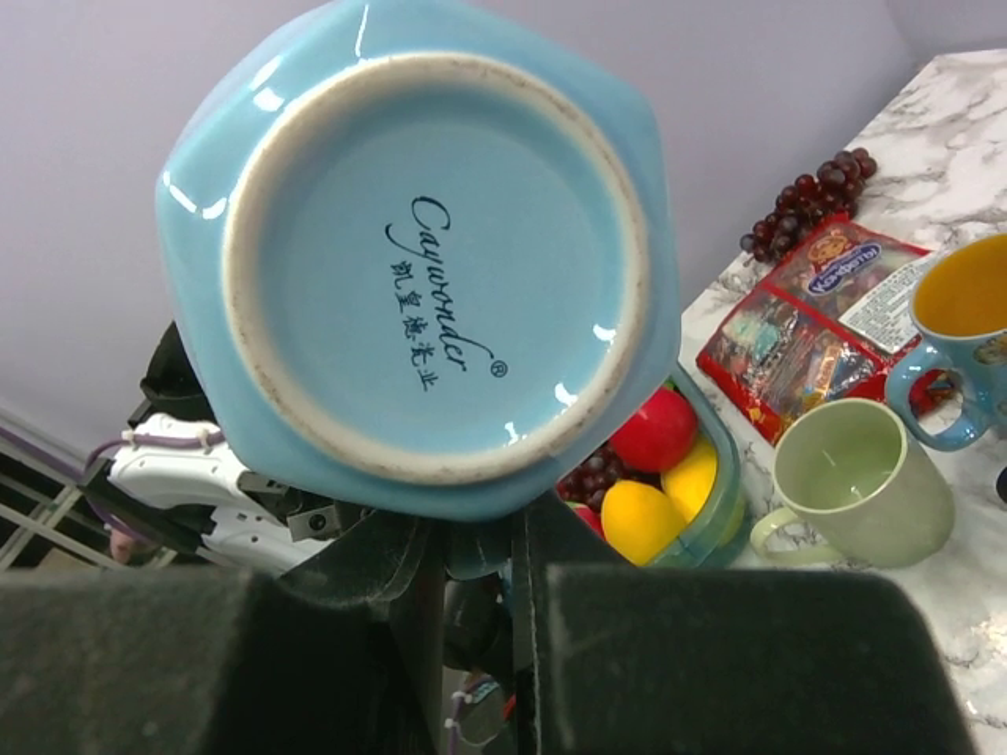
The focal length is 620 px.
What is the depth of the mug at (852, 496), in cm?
42.1
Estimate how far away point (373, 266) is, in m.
0.066
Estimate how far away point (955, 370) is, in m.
0.377
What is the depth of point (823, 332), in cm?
52.9
